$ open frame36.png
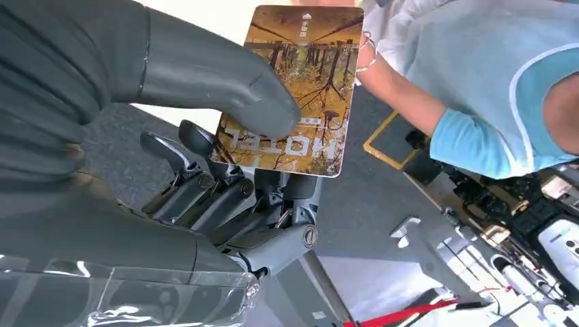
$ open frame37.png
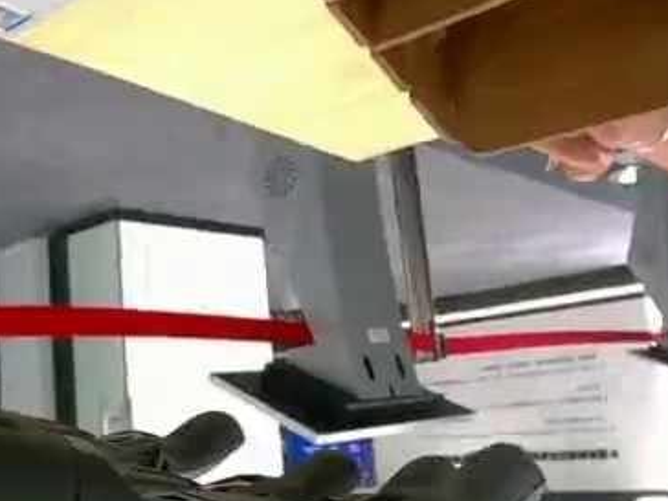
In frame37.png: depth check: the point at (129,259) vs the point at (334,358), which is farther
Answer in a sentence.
Of the point at (129,259) and the point at (334,358), the one farther from the camera is the point at (129,259).

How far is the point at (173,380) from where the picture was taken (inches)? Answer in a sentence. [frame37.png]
The scene depth at the point at (173,380) is 143.7 inches.

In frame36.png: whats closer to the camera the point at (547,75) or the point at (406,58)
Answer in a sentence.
Of the point at (547,75) and the point at (406,58), the shallower in depth is the point at (547,75).

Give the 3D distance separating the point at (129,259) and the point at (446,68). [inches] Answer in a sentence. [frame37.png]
The distance separating the point at (129,259) and the point at (446,68) is roughly 136.7 inches.

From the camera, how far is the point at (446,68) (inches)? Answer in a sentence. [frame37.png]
In camera coordinates, the point at (446,68) has a depth of 12.1 inches.

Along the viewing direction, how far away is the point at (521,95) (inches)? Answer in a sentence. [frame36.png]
The point at (521,95) sits 21.4 inches from the camera.

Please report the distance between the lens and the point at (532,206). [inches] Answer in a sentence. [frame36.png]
The camera's distance to the point at (532,206) comes out to 61.7 inches.

